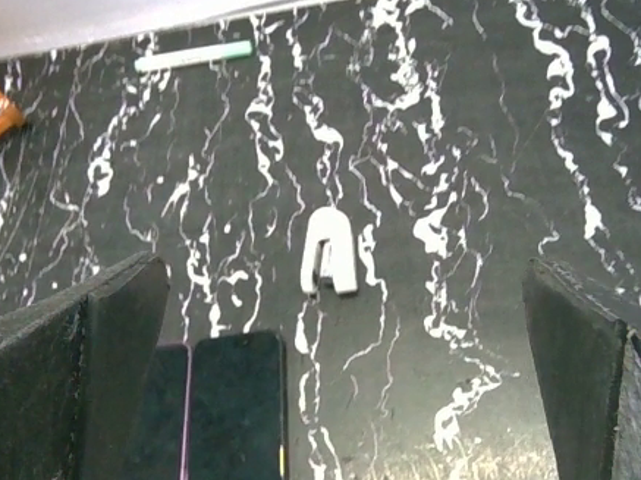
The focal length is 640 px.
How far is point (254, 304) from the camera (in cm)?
50.2
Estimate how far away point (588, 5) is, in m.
0.61
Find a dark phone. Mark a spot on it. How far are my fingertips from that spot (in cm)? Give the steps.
Where the fingertips would meet: pixel (341, 268), depth: about 14.9 cm
Dark phone: pixel (238, 402), depth: about 45.7 cm
Forward = object depth - fingertip depth = 45.7 - 14.9 = 30.8 cm
Right of the fingertips: about -9.1 cm
Down from the fingertips: about 13.3 cm
Total distance = sqrt(forward^2 + right^2 + down^2) = sqrt(30.8^2 + (-9.1)^2 + 13.3^2) = 34.8 cm
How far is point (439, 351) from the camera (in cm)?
46.1
